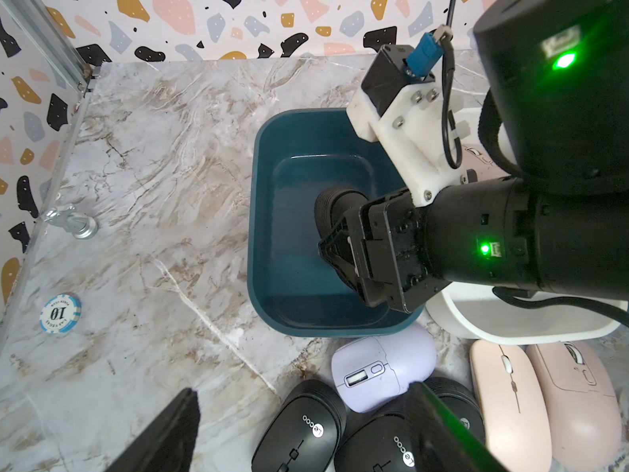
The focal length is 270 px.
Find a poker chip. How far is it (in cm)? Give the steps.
Location: (59, 312)
Endpoints: (40, 313), (80, 313)
Size in pixels = 80 - 40 = 40 px
True size ≈ 4.5 cm
Distance from the camera = focal length · true size / size in pixels = 270 · 4.5 / 40 = 30.4 cm
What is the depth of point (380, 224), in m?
0.156
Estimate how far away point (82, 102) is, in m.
0.465
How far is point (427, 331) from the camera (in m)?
0.286
